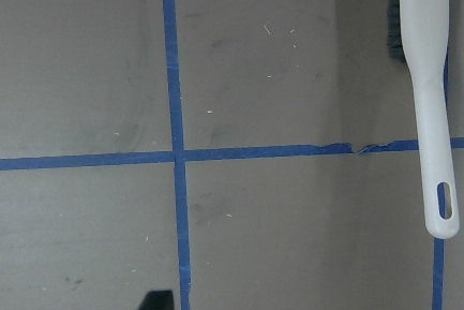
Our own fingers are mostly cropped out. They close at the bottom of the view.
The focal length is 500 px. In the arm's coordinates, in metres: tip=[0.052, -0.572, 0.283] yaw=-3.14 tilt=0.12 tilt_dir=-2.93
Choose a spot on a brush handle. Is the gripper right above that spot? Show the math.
Brush handle: at (429, 94)
Spot straight below the gripper: (264, 159)
Gap right in the image ≈ 0.125 m
Gap up in the image ≈ 0.056 m
Image right, in the arm's axes = (cos(yaw), sin(yaw)) = (cos(-3.14), sin(-3.14)) = (-1.000, -0.002)
Image up, in the arm's axes = (-sin(yaw), cos(yaw)) = (0.002, -1.000)
Move = gap right × image right + gap up × image up = 0.125 × (-1.000, -0.002) + 0.056 × (0.002, -1.000) = (-0.125, -0.056) m
Goal = tip + move = (0.052, -0.572) + (-0.125, -0.056) = (-0.073, -0.628) m
Distance to move = √((-0.125)² + (-0.056)²) = 0.137 m
Lined up (within 0.02 m)? 0.137 ≥ 0.02, so no
